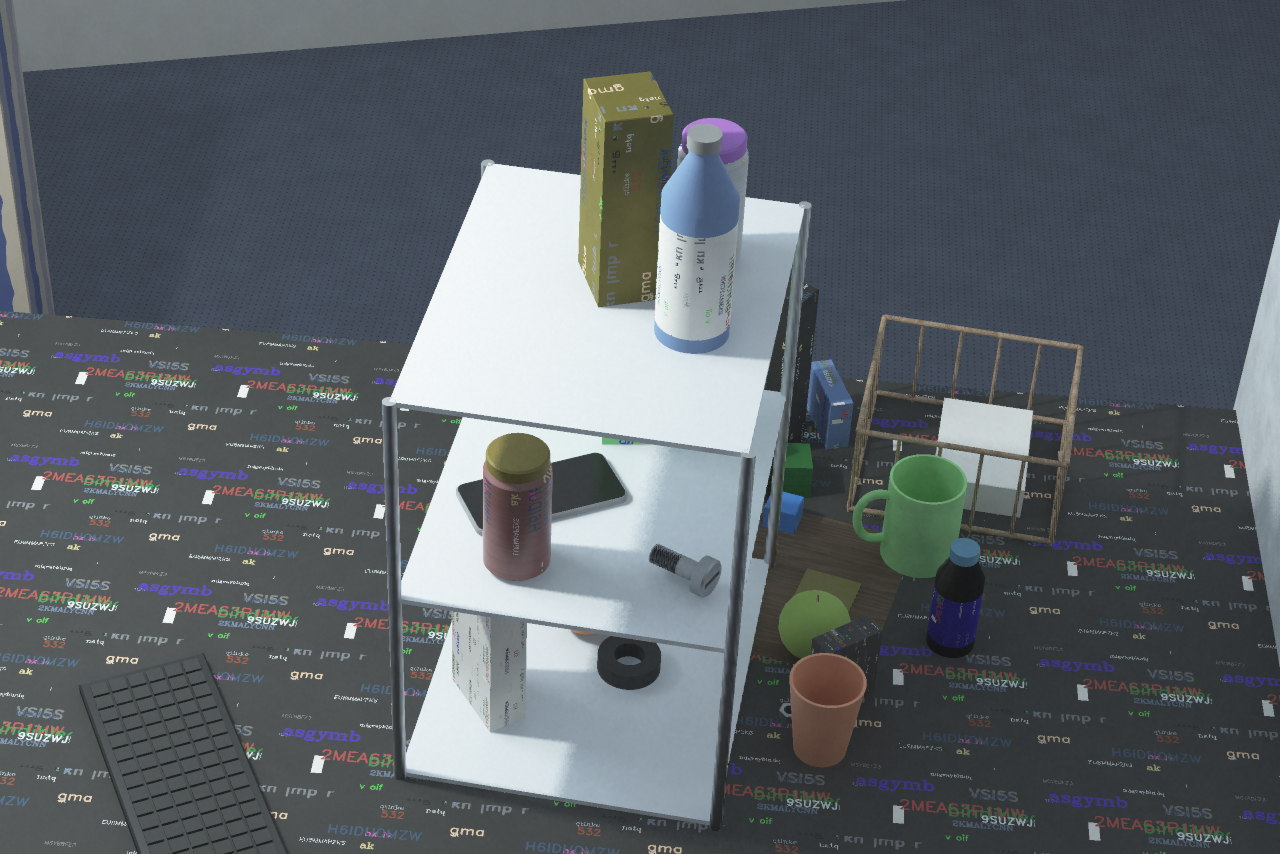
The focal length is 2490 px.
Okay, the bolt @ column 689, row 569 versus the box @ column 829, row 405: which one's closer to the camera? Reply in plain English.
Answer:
Looking at the bolt @ column 689, row 569 and the box @ column 829, row 405, the camera sits closer to the bolt.
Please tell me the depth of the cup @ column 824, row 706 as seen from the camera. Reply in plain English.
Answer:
From where the picture was taken, the cup @ column 824, row 706 is about 2.42 m away.
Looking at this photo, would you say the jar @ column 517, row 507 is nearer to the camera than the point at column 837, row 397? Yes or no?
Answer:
Yes.
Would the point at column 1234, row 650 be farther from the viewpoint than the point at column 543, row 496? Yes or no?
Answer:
Yes.
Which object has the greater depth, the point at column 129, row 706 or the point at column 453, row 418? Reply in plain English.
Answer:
Comparing the point at column 129, row 706 with the point at column 453, row 418, the object at greater depth is the point at column 453, row 418.
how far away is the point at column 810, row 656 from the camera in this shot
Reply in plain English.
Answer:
The point at column 810, row 656 appears at a camera distance of 2.48 m.
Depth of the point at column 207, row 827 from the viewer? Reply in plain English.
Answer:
The distance between the lens and the point at column 207, row 827 is 2.38 m.
